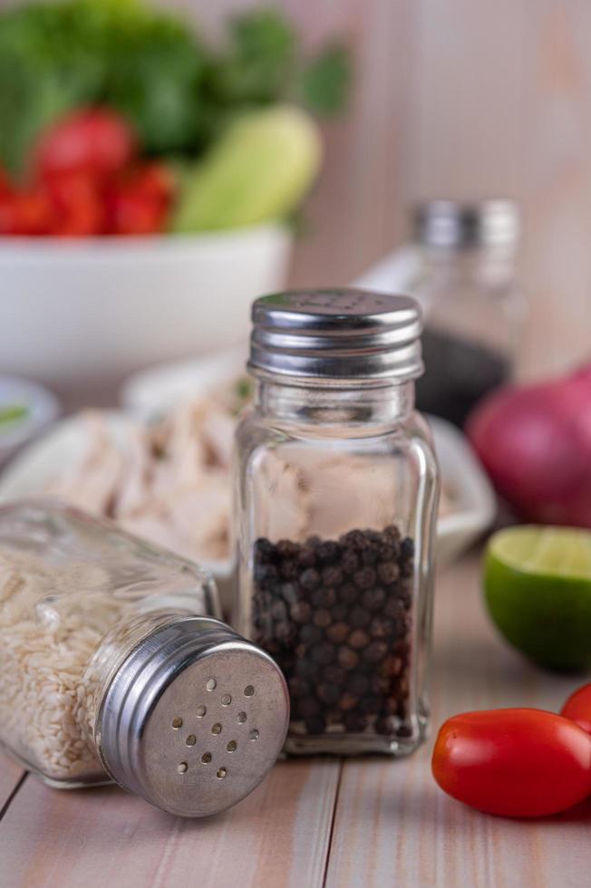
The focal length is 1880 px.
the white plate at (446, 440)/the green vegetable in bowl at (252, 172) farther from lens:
green vegetable in bowl
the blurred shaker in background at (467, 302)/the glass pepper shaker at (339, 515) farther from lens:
blurred shaker in background
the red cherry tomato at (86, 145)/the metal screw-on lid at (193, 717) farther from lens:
red cherry tomato
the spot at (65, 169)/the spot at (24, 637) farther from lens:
spot at (65, 169)
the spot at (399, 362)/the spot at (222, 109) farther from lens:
spot at (222, 109)
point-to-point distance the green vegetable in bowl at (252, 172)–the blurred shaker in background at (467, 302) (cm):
13
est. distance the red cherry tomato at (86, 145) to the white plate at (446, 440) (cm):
24
